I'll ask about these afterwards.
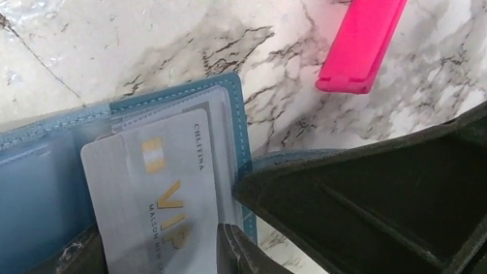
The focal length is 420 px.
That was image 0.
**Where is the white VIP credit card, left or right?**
left

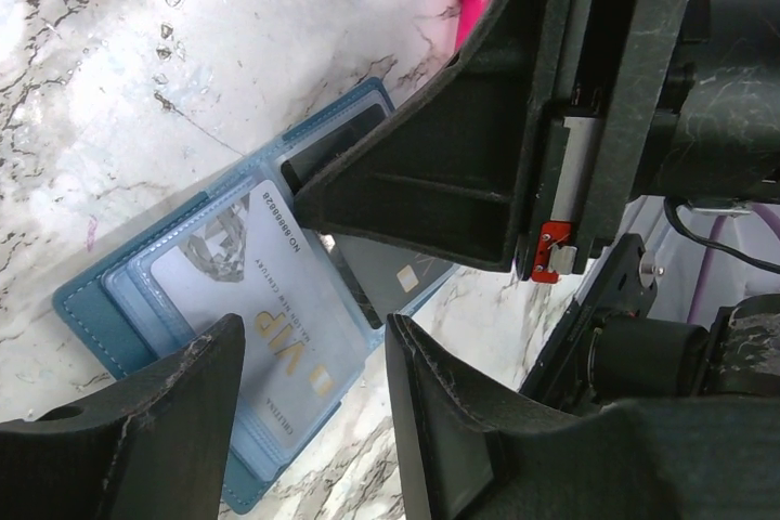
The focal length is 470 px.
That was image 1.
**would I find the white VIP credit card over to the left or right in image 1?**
left

